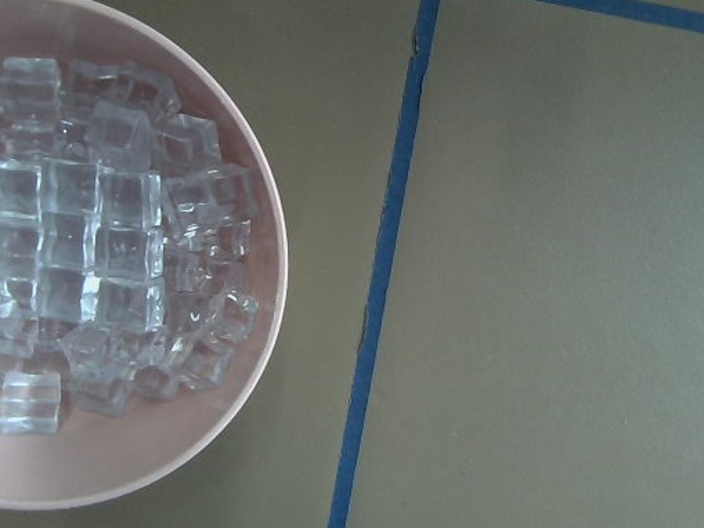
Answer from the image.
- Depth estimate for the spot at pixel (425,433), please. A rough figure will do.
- about 36 cm
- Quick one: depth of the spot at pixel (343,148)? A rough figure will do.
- about 34 cm
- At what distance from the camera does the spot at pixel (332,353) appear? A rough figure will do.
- about 35 cm
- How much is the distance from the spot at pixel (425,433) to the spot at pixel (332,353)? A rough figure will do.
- about 7 cm
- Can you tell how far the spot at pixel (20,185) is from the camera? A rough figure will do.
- about 28 cm
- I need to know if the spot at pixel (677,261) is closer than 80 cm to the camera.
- yes
